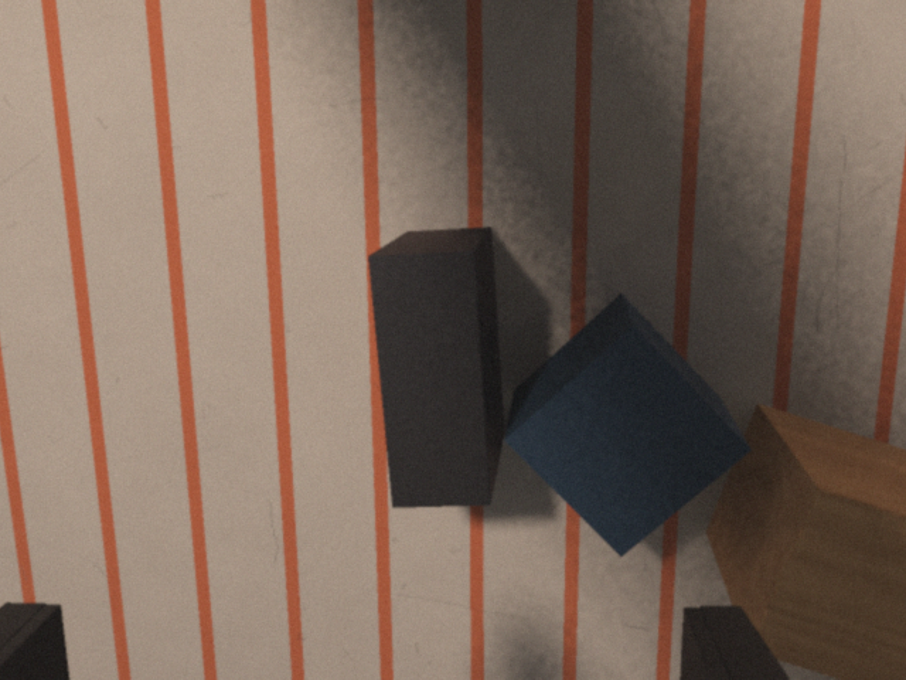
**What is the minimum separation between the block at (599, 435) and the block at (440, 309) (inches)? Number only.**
0.2

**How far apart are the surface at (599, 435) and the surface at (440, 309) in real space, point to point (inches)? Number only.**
2.7

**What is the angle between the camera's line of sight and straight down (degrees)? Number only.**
15

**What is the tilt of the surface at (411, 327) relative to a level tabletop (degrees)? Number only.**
0

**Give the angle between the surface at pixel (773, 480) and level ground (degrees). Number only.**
90

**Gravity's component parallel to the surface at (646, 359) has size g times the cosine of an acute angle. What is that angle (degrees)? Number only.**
90

